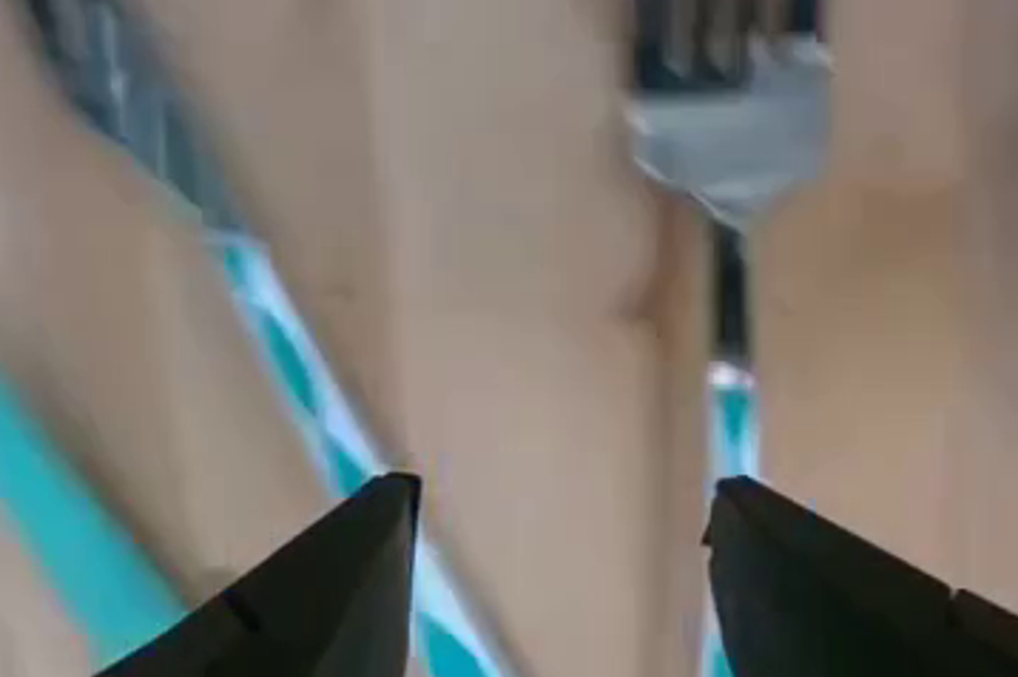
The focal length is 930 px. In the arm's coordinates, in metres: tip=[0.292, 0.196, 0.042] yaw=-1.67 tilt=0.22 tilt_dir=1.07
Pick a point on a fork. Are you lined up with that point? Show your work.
Fork: pixel (732, 118)
Spot straight below the gripper: (618, 399)
Gap right in the picture ≈ 0.015 m
Gap up in the picture ≈ 0.047 m
Picture right, in the arm's axes = (cos(yaw), sin(yaw)) = (cos(-1.67), sin(-1.67)) = (-0.099, -0.995)
Picture up, in the arm's axes = (-sin(yaw), cos(yaw)) = (0.995, -0.099)
Move = gap right × picture right + gap up × picture up = 0.015 × (-0.099, -0.995) + 0.047 × (0.995, -0.099) = (0.045, -0.020) m
Goal = tip + move = (0.292, 0.196) + (0.045, -0.020) = (0.337, 0.176) m
Length of the move = √(0.045² + (-0.020)²) = 0.049 m
Lined up (within 0.02 m)? 0.049 ≥ 0.02, so no
